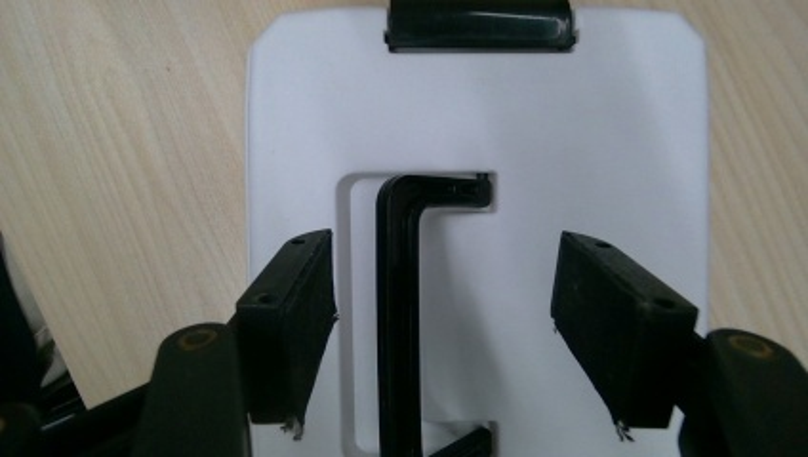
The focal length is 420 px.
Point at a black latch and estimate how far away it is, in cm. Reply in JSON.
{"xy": [429, 23], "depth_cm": 14.7}
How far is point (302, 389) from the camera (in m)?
0.077
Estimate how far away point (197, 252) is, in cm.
17.9
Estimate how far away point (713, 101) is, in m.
0.182
